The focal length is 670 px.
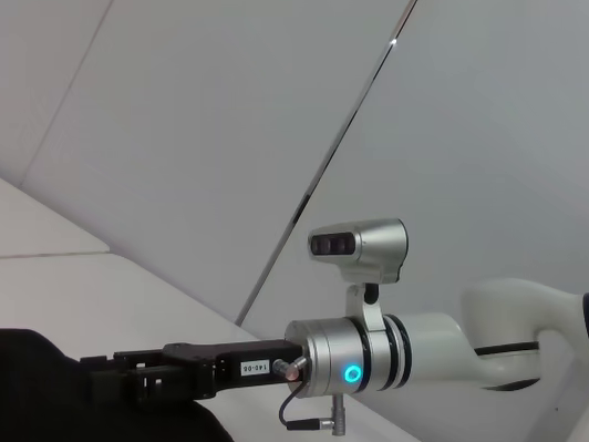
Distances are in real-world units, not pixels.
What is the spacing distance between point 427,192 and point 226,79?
29.8 cm

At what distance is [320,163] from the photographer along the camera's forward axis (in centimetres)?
85.5

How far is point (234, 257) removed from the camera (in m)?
0.88

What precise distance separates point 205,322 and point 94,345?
0.772 ft

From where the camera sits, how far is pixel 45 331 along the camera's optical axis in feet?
1.89

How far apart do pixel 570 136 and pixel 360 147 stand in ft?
0.79

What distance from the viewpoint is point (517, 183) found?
802 mm

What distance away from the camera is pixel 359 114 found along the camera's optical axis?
844mm

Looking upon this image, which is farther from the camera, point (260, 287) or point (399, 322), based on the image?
point (260, 287)

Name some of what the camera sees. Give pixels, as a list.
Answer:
- shirt (39, 412)

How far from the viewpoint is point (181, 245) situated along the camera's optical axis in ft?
2.95

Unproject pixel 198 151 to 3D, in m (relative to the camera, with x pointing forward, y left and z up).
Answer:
(0.890, 0.127, 0.093)

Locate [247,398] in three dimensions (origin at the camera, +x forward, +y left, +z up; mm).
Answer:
(667, 46, -175)

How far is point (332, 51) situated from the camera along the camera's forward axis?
2.783ft

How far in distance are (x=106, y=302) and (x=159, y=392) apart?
0.30 metres

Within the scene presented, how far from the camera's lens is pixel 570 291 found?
792 millimetres

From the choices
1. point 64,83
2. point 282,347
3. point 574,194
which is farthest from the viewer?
point 64,83

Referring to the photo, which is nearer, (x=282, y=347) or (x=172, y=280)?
(x=282, y=347)
